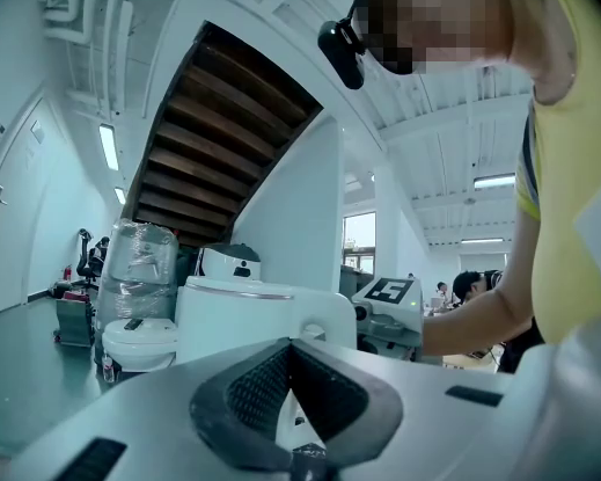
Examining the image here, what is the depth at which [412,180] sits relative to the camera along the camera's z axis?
102.13 inches

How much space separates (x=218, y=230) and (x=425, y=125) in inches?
112.42

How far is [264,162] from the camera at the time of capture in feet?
6.172

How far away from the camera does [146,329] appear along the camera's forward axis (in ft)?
2.117

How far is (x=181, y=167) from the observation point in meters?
1.480

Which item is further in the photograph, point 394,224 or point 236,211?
point 236,211

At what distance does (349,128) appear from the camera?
1.583 m

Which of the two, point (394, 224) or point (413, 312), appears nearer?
point (413, 312)

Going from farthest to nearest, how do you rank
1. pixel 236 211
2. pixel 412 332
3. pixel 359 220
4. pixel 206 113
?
pixel 359 220, pixel 236 211, pixel 206 113, pixel 412 332

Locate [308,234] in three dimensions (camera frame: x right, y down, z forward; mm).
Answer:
(67, -48, 1429)

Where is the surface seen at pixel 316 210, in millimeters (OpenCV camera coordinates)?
(134, -248, 1428)

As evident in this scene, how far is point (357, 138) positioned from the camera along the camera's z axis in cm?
170.3

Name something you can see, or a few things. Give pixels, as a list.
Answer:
- kettle (255,316)

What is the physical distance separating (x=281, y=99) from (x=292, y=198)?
3.080 feet

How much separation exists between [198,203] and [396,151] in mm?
2641

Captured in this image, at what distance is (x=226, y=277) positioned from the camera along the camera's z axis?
1.319 m

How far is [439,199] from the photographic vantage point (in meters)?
2.828

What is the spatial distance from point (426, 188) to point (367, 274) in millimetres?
2090
